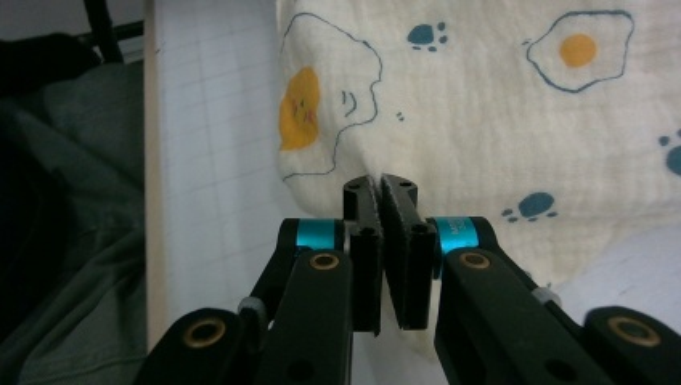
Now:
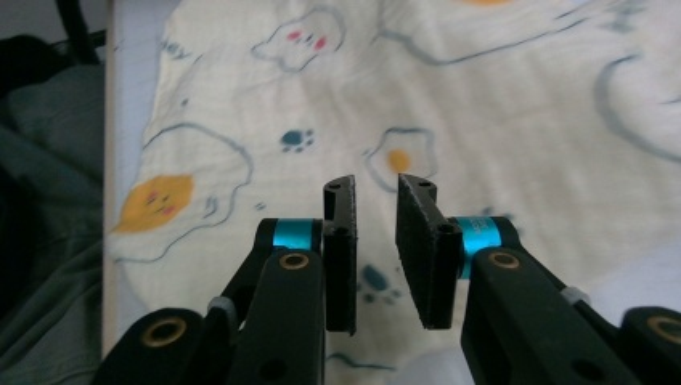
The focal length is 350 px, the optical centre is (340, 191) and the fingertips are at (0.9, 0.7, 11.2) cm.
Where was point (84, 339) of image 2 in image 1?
[117, 330]
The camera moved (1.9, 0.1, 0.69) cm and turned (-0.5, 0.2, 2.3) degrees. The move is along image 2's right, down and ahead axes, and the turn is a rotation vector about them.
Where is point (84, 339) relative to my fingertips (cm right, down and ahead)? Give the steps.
Match in image 1: (117, 330)
Lens distortion: small
Corrected for the turn = (117, 330) rotated by (0.5, -0.2, -2.3) degrees = (122, 336)
Parallax in x = 122 − 84 = 38 px
Pixels from centre = 122 − 340 = -218 px
Depth = (focal length × move right − pixels from centre × move ahead) ÷ parallax = (350 × 1.9 − (-218) × 0.69) ÷ 38 = (665 − (-150.42)) ÷ 38 = 815.42 ÷ 38 = 21.5 cm
Right of the camera ≈ -15.9 cm
Down from the camera ≈ 9.1 cm
Offset = (right, down, depth) − fingertips = (-15.9, 9.1, 21.5) − (0.9, 0.7, 11.2) = (-16.8, 8.4, 10.3) cm
Between the fingers? no
